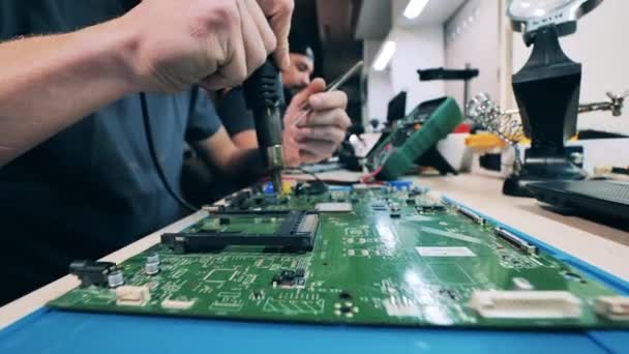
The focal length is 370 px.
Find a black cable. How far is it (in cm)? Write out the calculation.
Pixel: (154, 155)
Opposite edges: (140, 92), (184, 208)
Size in the image = √((184 − 140)² + (208 − 92)²) = 124 px
Actual size ≈ 11.4 cm
Depth = focal length × actual size / size in the image = 370 × 11.4 / 124 = 34.0 cm
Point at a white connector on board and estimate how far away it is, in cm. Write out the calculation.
Pixel: (526, 304)
Opposite edges: (470, 302), (580, 305)
Size in the image = √((580 − 470)² + (305 − 302)²) = 110 px
Actual size ≈ 4.5 cm
Depth = focal length × actual size / size in the image = 370 × 4.5 / 110 = 15.1 cm
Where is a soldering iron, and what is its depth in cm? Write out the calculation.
Pixel: (267, 116)
Opposite edges: (262, 65), (277, 193)
Size in the image = √((277 − 262)² + (193 − 65)²) = 129 px
Actual size ≈ 10.8 cm
Depth = focal length × actual size / size in the image = 370 × 10.8 / 129 = 31.0 cm
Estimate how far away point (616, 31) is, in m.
0.34
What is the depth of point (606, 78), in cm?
35.0
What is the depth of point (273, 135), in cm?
31.7
